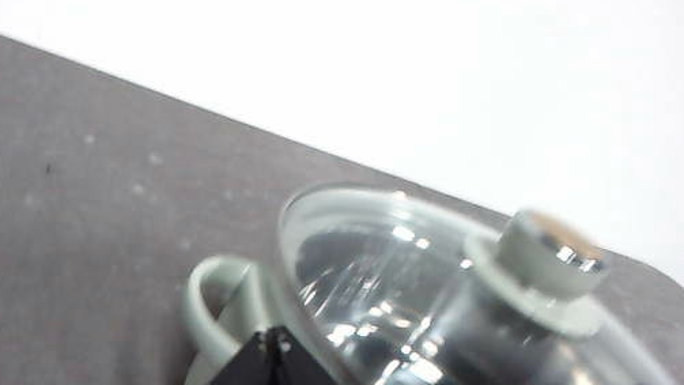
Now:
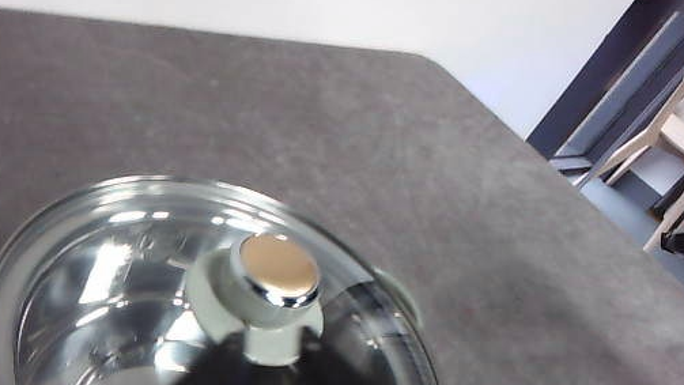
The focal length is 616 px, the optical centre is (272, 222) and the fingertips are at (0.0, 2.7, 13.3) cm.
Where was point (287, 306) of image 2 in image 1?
[574, 265]
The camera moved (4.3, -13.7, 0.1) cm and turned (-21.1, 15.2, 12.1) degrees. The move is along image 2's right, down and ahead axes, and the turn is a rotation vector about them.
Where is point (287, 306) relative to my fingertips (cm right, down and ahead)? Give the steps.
Same point in image 1: (574, 265)
Lens distortion: small
Corrected for the turn = (574, 265) rotated by (21.1, -15.2, -12.1) degrees = (380, -8)
Shift in y = -8 − 306 = -314 px
Pixels from centre = -8 − 222 = -230 px
Depth = (focal length × move down − pixels from centre × move ahead) ÷ shift = (616 × (-13.7) − (-230) × 0.1) ÷ (-314) = (-8439.2 − (-23)) ÷ (-314) = -8416.2 ÷ (-314) = 26.8 cm
Right of the camera = (x − centre x) × depth ÷ focal length = (287 − 272) × 26.8 ÷ 616 = 0.7 cm
Down from the camera = (y − centre y) × depth ÷ focal length = (306 − 222) × 26.8 ÷ 616 = 3.7 cm
Offset = (right, down, depth) − fingertips = (0.7, 3.7, 26.8) − (0.0, 2.7, 13.3) = (0.7, 1.0, 13.5) cm
Would the fingertips close on that exact spot? no
